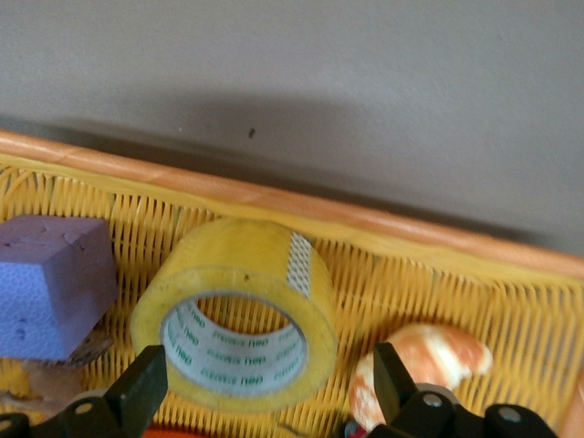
Would a 70 mm gap between the fingers be too small for the tape?
A. Yes B. No
A. Yes
Which is it in the photo: is the tape up or down from the purple cube at (57, 269)?
A. up B. down
B. down
Going by the photo, to move the purple cube at (57, 269) to where the tape is, would you go right or left?
A. left B. right
B. right
Which side is the yellow basket at (402, 271) on compared to the purple cube at (57, 269) in the image, right or left?
A. left B. right
B. right
In the image, to move the tape to the yellow basket at (402, 271), is the direction down or up?
A. down B. up
B. up
